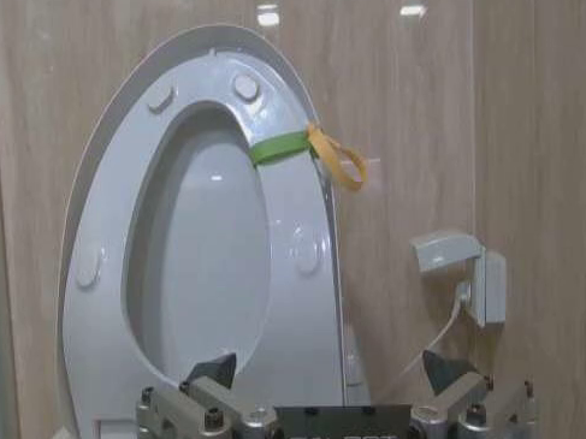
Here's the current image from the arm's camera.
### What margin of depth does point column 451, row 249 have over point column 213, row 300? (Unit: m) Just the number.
0.114

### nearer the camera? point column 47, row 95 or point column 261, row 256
point column 261, row 256

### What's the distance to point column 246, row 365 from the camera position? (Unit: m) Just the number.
0.501

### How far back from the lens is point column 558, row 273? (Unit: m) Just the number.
0.495

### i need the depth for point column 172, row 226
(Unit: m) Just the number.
0.597

